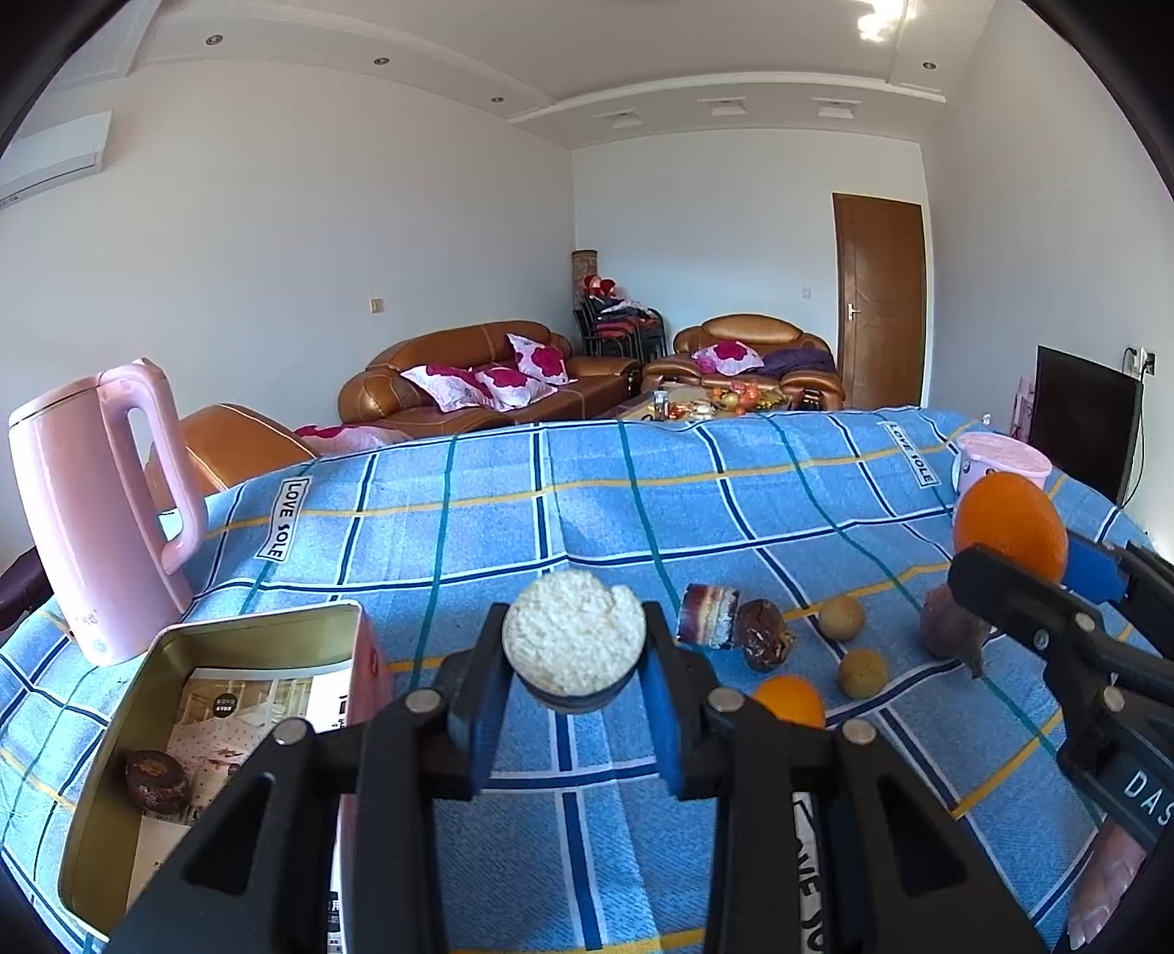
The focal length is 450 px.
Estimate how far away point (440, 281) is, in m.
2.74
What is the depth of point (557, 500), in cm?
35.1
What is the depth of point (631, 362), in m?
3.44
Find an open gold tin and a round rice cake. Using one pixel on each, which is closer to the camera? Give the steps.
Open gold tin: at (221, 705), depth ≈ 18.1 cm
Round rice cake: at (573, 635), depth ≈ 9.7 cm
Depths: 9.7 < 18.1
Closer to the camera: round rice cake
